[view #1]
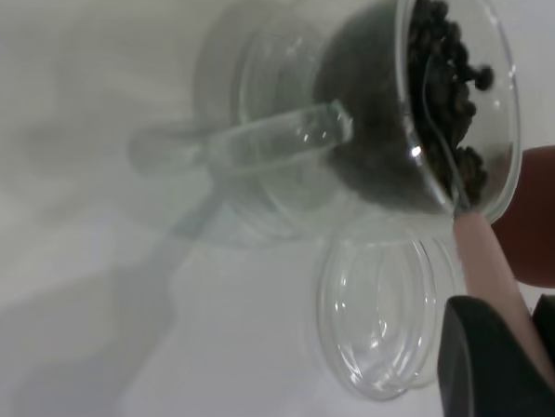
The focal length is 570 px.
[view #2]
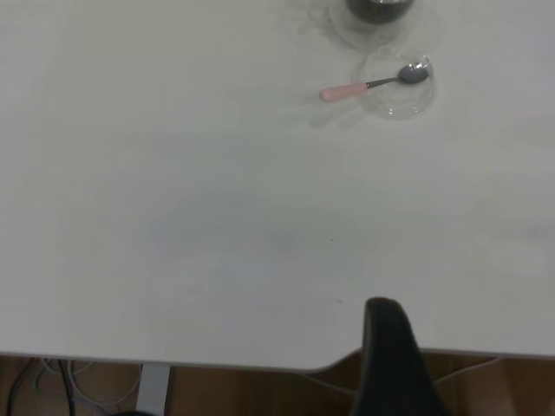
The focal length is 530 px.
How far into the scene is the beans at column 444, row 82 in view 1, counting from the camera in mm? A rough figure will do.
190 mm

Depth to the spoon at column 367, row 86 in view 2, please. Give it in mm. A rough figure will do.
559 mm

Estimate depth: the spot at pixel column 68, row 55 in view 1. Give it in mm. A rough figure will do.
176 mm

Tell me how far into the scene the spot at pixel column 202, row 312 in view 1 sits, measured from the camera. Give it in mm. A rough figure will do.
204 mm

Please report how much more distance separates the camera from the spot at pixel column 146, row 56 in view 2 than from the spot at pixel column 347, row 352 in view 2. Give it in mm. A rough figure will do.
114 mm

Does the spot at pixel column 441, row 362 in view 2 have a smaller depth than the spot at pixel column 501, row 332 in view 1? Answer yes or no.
No

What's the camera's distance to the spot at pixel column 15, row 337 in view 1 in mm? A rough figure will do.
159 mm

